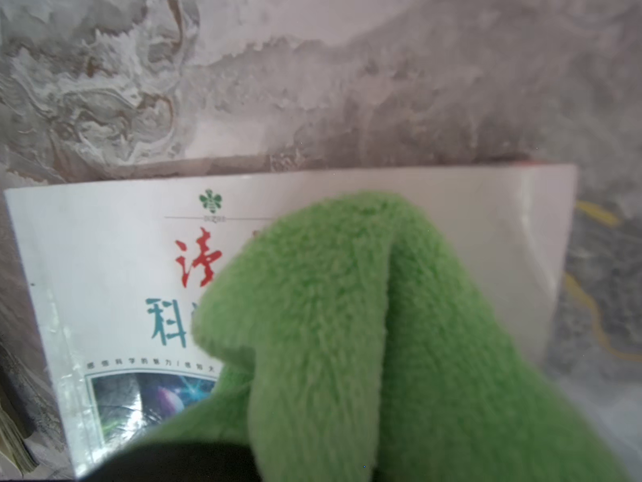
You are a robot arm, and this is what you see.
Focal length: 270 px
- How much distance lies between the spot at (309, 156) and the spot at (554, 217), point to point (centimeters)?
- About 6.6 centimeters
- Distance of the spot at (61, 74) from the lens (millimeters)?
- About 105 millimeters
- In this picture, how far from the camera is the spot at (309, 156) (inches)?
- About 3.3 inches
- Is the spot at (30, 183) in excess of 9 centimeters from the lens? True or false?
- True
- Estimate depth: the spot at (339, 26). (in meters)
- About 0.072 meters
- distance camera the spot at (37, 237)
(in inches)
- About 5.3 inches
